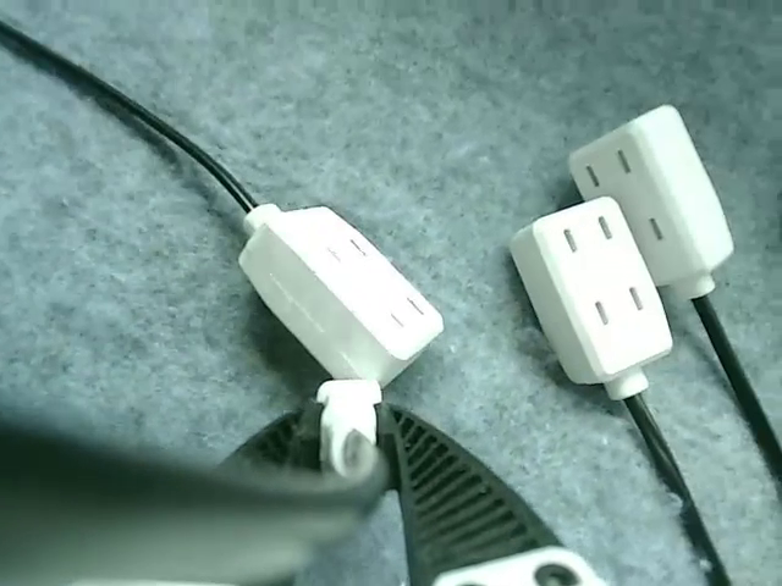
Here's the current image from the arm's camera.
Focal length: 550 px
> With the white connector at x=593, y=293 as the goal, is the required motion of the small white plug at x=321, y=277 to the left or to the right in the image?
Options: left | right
right
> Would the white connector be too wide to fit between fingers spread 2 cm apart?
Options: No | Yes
Yes
